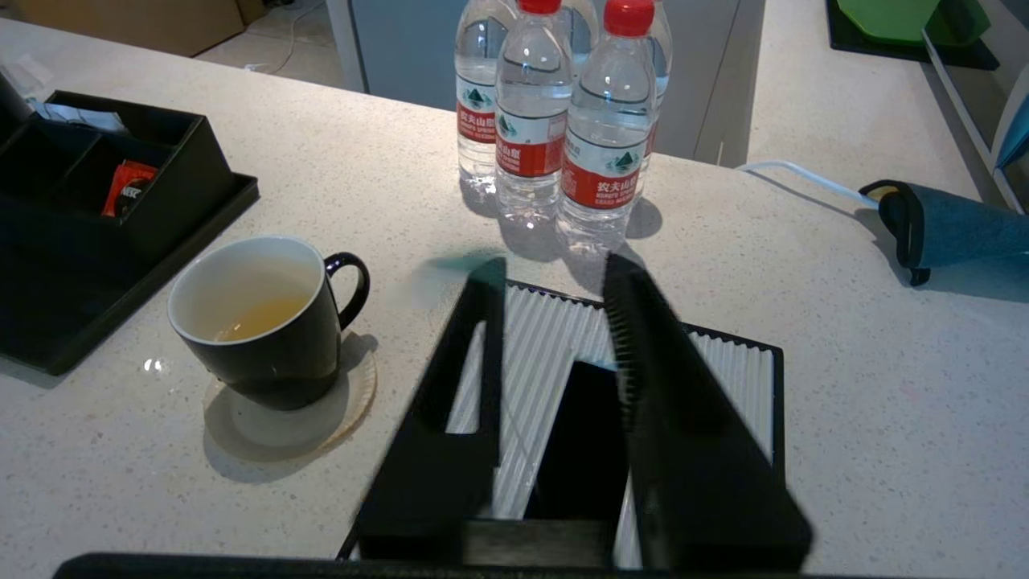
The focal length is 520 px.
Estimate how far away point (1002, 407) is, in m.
0.36
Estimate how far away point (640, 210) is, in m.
0.51
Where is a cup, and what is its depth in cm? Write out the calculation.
Position in the image: (244, 312)
Edge pixels: (233, 388), (290, 237)
Size in pixels = sqrt((290 - 233)^2 + (388 - 237)^2) = 161 px
Physical size: about 10.2 cm
Distance = focal length * physical size / size in pixels = 520 * 10.2 / 161 = 32.9 cm
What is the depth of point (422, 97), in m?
1.78
